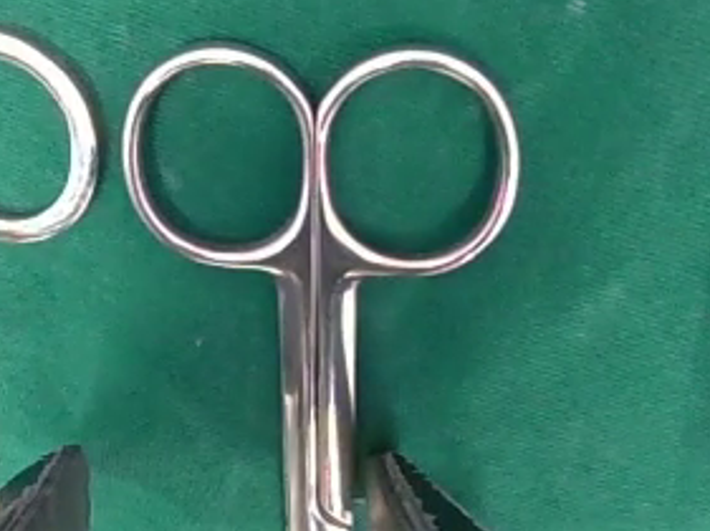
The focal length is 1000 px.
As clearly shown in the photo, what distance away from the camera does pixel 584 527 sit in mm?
148

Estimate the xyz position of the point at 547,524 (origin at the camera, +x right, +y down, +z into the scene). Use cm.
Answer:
(2.8, 3.9, 14.8)

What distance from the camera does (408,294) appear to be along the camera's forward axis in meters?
0.131

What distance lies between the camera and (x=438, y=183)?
12.3cm

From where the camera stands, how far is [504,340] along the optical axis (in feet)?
0.436

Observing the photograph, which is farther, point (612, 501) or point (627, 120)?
point (612, 501)

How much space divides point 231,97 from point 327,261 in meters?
0.024

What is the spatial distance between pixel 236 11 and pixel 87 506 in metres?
0.074

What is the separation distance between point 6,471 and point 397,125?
8.4cm

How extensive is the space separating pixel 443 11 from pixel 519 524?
0.251 ft

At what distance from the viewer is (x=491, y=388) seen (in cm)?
13.7

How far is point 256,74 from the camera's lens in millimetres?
118

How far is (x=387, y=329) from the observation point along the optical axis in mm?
134

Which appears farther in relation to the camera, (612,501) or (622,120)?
(612,501)

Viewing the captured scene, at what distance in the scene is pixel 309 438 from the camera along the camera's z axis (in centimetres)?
14.1

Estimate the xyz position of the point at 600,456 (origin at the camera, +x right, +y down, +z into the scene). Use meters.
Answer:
(0.034, 0.027, 0.141)

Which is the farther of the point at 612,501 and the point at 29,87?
the point at 612,501

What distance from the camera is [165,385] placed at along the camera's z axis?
14.1 cm

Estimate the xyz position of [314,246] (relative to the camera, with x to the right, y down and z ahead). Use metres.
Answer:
(-0.005, -0.002, 0.127)

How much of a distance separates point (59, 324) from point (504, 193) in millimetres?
63

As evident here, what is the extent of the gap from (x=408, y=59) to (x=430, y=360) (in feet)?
0.136
